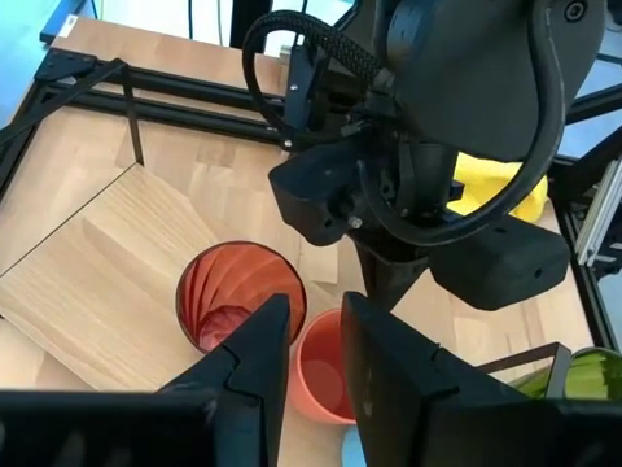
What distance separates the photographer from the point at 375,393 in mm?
80

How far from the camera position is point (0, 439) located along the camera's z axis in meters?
0.032

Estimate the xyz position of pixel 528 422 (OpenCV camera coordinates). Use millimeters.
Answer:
(20, 18, 41)

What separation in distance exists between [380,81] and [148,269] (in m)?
0.295

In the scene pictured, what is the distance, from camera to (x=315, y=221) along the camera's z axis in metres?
0.216

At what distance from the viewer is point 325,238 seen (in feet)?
0.731

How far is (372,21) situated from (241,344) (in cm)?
43.7

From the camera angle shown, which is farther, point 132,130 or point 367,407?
point 132,130

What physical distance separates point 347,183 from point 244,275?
0.523 feet

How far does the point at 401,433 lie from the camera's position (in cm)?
6.8

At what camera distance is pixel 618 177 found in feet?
1.882

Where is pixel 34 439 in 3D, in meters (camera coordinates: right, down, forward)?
(-0.023, 0.017, 0.033)

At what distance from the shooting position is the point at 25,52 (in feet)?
5.259

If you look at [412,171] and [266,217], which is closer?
[412,171]

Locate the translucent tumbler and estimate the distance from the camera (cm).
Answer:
(236, 299), 37.4 cm

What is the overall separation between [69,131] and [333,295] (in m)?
0.381

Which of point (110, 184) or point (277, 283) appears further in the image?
point (110, 184)

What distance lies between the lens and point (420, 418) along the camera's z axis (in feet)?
0.203
